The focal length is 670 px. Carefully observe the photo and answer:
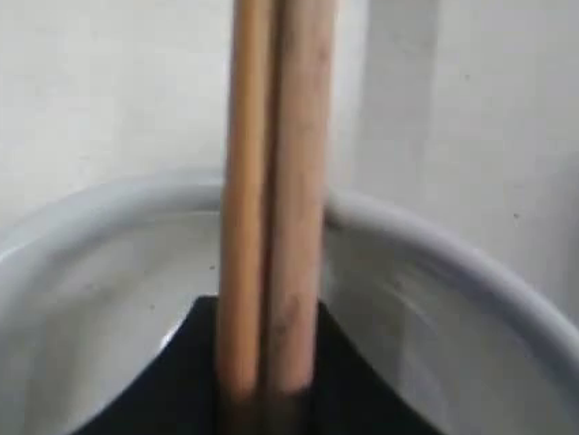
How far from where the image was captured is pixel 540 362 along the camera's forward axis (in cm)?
13.9

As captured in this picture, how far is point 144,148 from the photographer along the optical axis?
151 mm

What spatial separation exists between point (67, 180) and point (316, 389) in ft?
0.304

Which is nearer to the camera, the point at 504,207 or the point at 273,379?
the point at 273,379

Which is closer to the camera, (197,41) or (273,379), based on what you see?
(273,379)

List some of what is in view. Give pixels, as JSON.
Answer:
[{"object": "chopsticks", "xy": [275, 82]}]

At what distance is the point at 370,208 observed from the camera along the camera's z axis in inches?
5.53

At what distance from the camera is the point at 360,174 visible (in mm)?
143

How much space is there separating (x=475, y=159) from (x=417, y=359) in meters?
0.043

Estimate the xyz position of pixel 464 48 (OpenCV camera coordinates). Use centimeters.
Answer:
(3.5, -3.4, 13.5)

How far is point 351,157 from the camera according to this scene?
143 millimetres

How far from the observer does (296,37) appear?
85 mm

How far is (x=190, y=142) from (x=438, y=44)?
0.185 ft

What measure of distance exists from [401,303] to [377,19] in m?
0.058

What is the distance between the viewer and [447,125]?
139 mm

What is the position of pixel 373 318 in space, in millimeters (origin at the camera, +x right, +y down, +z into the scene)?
(17, 21, 143)

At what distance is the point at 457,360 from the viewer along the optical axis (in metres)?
0.141
